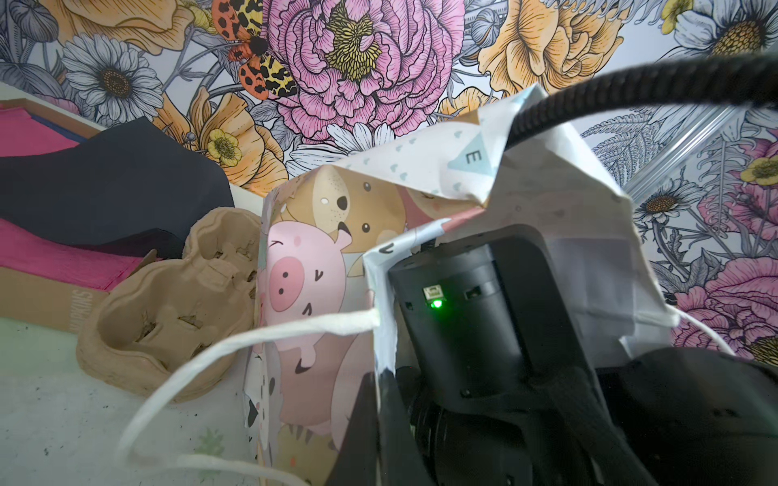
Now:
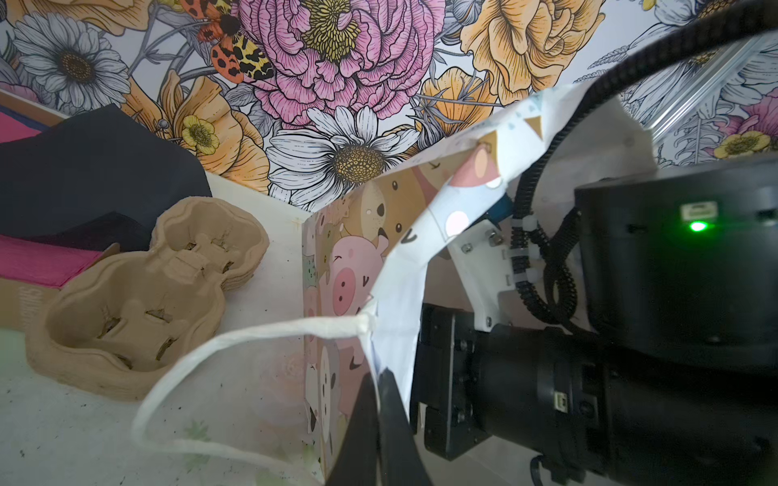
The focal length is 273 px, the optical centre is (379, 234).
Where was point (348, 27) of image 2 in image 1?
[369, 48]
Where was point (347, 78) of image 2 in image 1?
[366, 96]
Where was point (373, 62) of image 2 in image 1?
[393, 81]
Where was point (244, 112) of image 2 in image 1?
[267, 127]
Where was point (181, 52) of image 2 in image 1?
[212, 70]
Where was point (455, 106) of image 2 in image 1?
hidden
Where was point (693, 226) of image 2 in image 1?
moved
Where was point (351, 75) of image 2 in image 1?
[371, 93]
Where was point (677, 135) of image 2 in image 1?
[700, 157]
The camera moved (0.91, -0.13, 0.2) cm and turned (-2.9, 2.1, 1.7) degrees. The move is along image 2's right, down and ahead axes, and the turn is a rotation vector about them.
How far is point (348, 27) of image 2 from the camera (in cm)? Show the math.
In image 1: (369, 48)
Lens distortion: small, but non-square pixels can throw off triangulation
Depth ≈ 43.9 cm
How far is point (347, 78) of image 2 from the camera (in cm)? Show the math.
In image 1: (366, 96)
Lens distortion: small, but non-square pixels can throw off triangulation
Depth ≈ 47.8 cm
